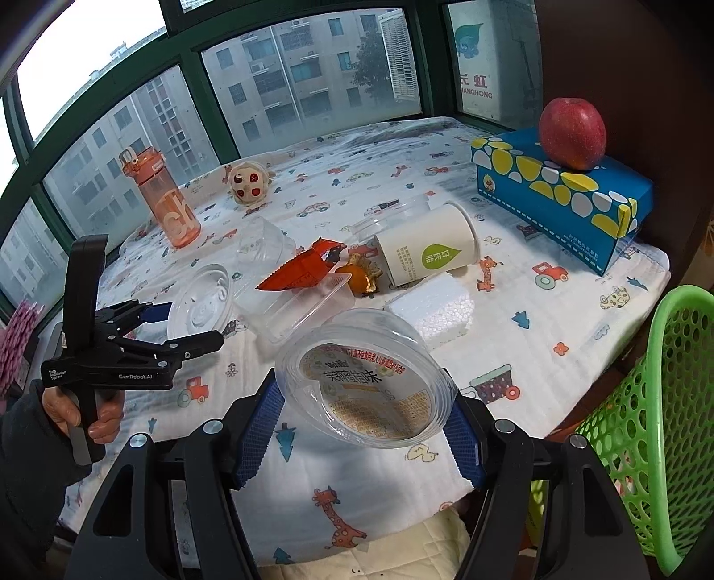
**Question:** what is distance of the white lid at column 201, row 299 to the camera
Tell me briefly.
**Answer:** Along the camera's viewing axis, the white lid at column 201, row 299 is 0.251 meters out.

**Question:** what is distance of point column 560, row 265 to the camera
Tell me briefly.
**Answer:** Along the camera's viewing axis, point column 560, row 265 is 0.226 meters out.

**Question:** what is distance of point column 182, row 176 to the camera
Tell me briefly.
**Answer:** Along the camera's viewing axis, point column 182, row 176 is 0.580 meters out.

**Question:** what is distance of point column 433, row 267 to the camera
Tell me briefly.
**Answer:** Along the camera's viewing axis, point column 433, row 267 is 0.232 meters out.

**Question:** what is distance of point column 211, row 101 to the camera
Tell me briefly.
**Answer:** Along the camera's viewing axis, point column 211, row 101 is 0.465 meters out.

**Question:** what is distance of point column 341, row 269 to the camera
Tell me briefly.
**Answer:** Along the camera's viewing axis, point column 341, row 269 is 0.263 meters out.

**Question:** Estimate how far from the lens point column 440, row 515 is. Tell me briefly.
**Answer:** Point column 440, row 515 appears at a camera distance of 0.233 meters.

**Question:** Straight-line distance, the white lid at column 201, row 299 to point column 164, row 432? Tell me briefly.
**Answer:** From the white lid at column 201, row 299 to point column 164, row 432 it is 0.147 meters.

